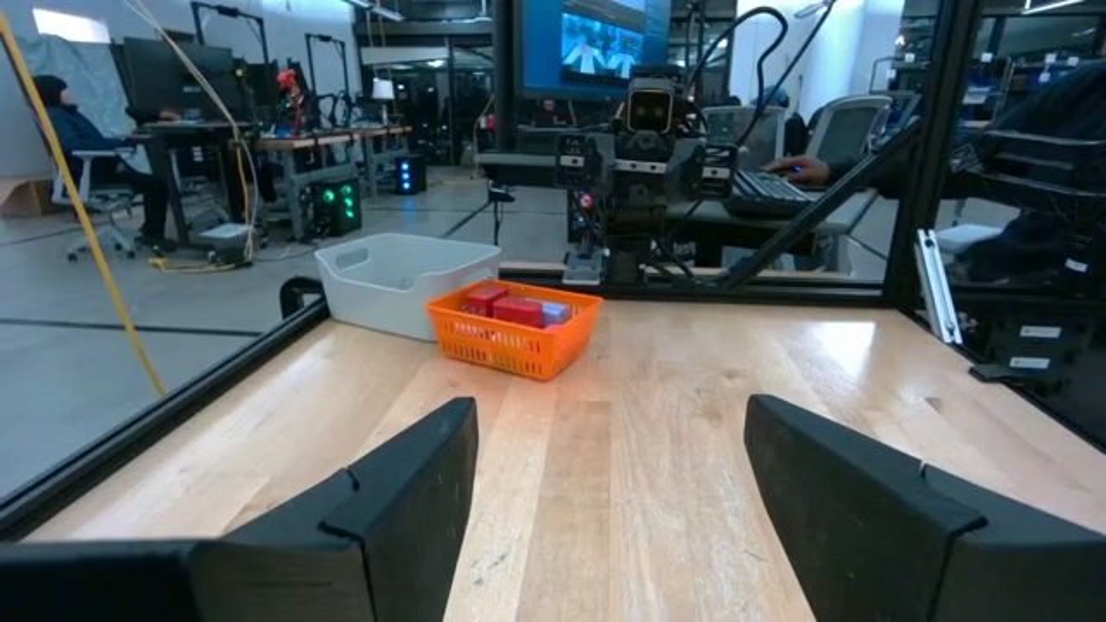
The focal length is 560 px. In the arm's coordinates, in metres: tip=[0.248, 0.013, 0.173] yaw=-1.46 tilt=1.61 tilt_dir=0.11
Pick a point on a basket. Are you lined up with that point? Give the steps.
Basket: pixel (515, 348)
Where the gripper would land, going straight down: below the image
Offset right in the image ≈ -0.049 m
Offset up in the image ≈ 0.392 m
Image right, in the arm's axes = (cos(yaw), sin(yaw)) = (cos(-1.46), sin(-1.46)) = (0.111, -0.994)
Image up, in the arm's axes = (-sin(yaw), cos(yaw)) = (0.994, 0.111)
Move = offset right × image right + offset up × image up = -0.049 × (0.111, -0.994) + 0.392 × (0.994, 0.111) = (0.384, 0.092) m
Target = tip + move = (0.248, 0.013) + (0.384, 0.092) = (0.632, 0.105) m
Distance to move = √(0.384² + 0.092²) = 0.395 m
Lined up (within 0.02 m)? 0.395 ≥ 0.02, so no
